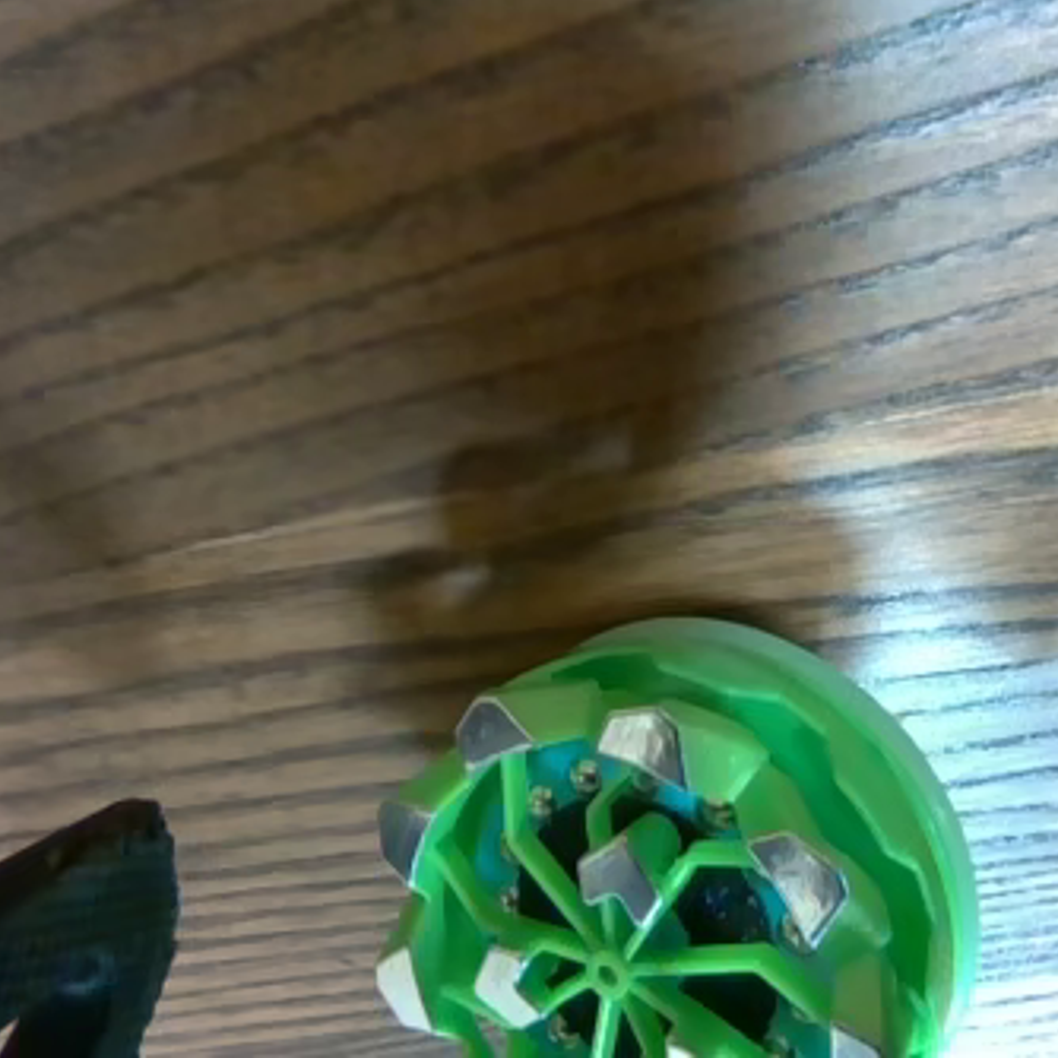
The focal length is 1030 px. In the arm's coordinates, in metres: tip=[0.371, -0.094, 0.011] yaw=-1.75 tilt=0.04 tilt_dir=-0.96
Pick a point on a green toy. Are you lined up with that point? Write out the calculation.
Green toy: at (673, 850)
Going straight down, the gripper lands at: (673, 856)
Gap right in the picture ~ 0.001 m
Gap up in the picture ~ 0.008 m
Picture right, in the arm's axes = (cos(yaw), sin(yaw)) = (cos(-1.75), sin(-1.75)) = (-0.178, -0.984)
Picture up, in the arm's axes = (-sin(yaw), cos(yaw)) = (0.984, -0.178)
Move = gap right * picture right + gap up * picture up = 0.001 * (-0.178, -0.984) + 0.008 * (0.984, -0.178) = (0.008, -0.002) m
Goal = tip + move = (0.371, -0.094) + (0.008, -0.002) = (0.379, -0.096) m
Distance to move = sqrt(0.008**2 + (-0.002)**2) = 0.008 m
Lined up (within 0.02 m)? 0.008 < 0.02, so yes
